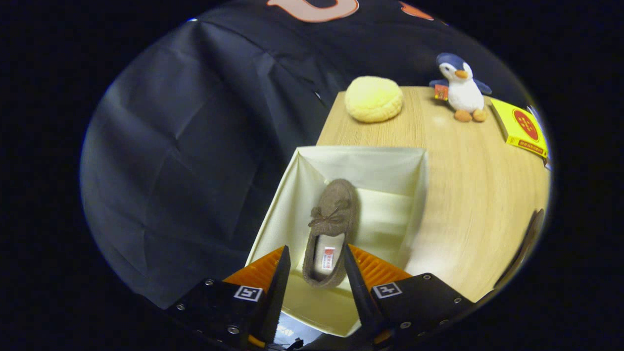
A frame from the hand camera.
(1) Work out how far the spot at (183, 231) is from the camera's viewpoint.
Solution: Estimated at 40.2 cm.
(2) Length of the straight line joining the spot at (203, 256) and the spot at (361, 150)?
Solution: About 66.5 cm.
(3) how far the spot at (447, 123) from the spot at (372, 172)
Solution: I get 31.7 cm.
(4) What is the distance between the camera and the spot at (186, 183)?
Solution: 42.3 cm, roughly.
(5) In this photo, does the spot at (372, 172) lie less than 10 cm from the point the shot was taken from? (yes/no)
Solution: no
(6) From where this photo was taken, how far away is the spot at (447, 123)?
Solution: Estimated at 30.3 cm.
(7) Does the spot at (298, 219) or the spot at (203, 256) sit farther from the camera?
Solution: the spot at (203, 256)
